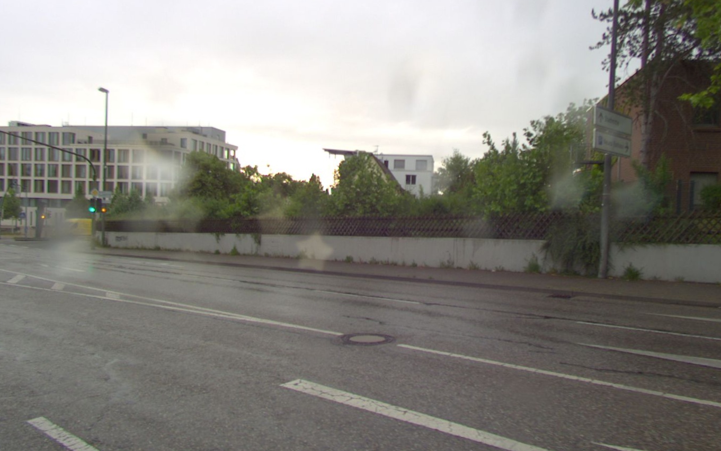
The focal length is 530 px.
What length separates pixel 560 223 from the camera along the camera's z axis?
1419cm

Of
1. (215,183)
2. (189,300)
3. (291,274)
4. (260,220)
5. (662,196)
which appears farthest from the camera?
(215,183)

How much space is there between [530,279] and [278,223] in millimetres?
11636

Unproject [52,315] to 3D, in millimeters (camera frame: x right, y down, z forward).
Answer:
(-5136, 1456, 8903)

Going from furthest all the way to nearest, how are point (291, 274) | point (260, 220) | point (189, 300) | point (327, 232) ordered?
point (260, 220), point (327, 232), point (291, 274), point (189, 300)

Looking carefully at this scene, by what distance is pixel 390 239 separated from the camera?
18.4m

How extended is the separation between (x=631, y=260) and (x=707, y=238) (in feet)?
5.88

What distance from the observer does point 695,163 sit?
24.7 meters

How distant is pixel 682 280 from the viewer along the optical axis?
12.2 metres

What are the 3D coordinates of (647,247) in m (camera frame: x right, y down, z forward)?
(6.93, 0.53, 12.68)

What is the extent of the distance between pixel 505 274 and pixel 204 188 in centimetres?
5736

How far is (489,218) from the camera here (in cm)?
1702

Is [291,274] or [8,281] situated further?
[291,274]

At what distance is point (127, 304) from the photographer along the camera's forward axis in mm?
10049

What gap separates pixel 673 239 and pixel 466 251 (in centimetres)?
553

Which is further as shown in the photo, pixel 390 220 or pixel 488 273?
pixel 390 220

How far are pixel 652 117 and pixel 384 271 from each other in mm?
14113

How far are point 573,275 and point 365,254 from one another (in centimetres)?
740

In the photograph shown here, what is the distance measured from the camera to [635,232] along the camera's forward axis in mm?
12945

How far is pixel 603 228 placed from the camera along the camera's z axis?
567 inches

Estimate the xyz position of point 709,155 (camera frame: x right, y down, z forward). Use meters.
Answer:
(16.45, -3.23, 24.68)

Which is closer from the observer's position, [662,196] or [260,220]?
[662,196]

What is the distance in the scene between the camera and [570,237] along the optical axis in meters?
13.8
